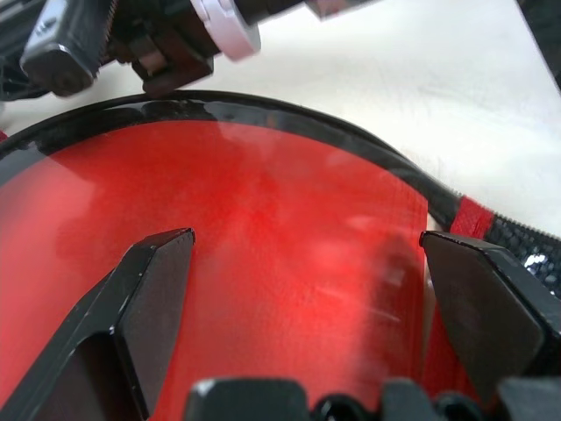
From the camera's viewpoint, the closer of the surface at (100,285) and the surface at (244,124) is the surface at (100,285).
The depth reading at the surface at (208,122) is 14.6 centimeters.
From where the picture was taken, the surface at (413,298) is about 9.9 centimeters away.
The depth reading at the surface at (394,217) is 11.4 centimeters.
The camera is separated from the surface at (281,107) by 15.2 centimeters.
